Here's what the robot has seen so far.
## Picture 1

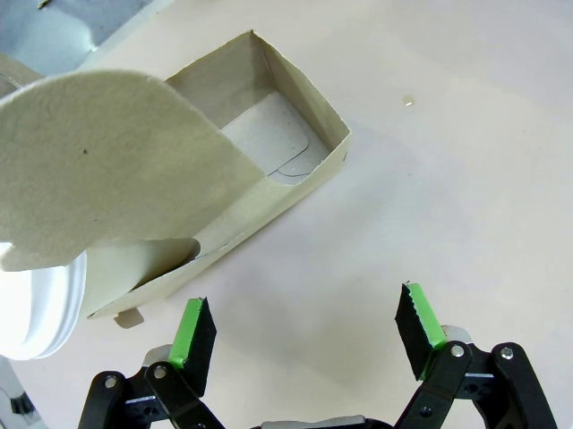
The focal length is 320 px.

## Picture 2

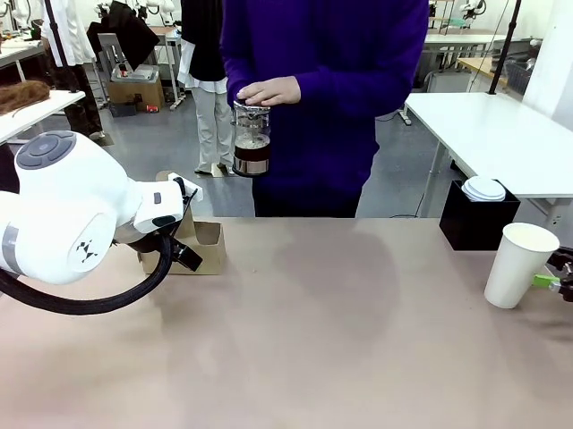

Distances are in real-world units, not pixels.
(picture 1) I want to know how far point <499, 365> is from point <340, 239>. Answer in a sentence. Point <499, 365> and point <340, 239> are 16.5 cm apart.
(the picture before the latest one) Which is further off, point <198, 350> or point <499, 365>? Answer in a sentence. Given point <198, 350> and point <499, 365>, the farther one from the lens is point <198, 350>.
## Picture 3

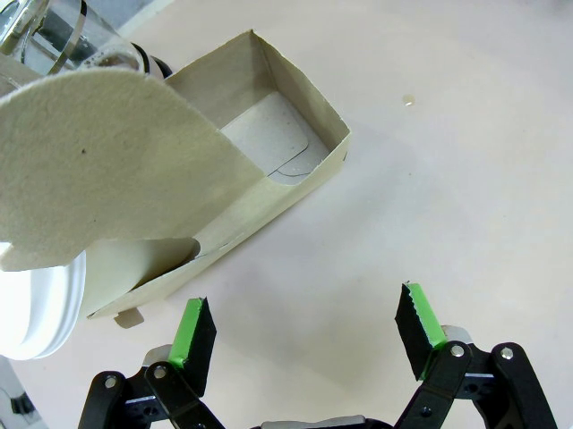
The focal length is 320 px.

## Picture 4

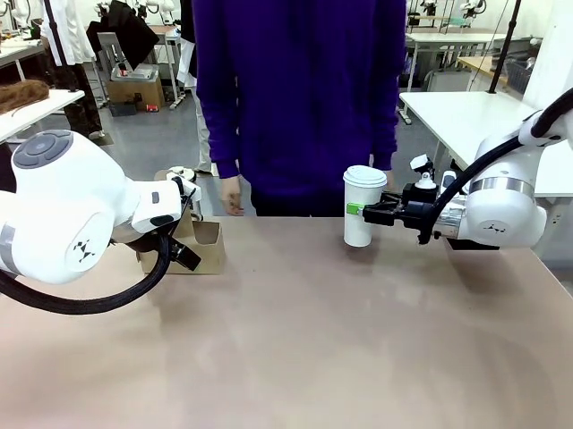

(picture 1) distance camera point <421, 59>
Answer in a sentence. In camera coordinates, point <421, 59> has a depth of 23.5 cm.
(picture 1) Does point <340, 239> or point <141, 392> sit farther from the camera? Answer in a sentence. Checking point <340, 239> against point <141, 392>, the farther from the camera turns out to be point <340, 239>.
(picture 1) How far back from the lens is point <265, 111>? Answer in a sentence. Along the camera's viewing axis, point <265, 111> is 25.0 cm out.
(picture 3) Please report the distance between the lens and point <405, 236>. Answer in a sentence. Point <405, 236> sits 23.0 cm from the camera.
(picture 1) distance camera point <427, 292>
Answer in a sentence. Seen from the camera, point <427, 292> lies at a depth of 22.5 cm.
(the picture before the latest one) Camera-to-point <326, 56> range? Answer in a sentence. Point <326, 56> is at a depth of 24.6 cm.
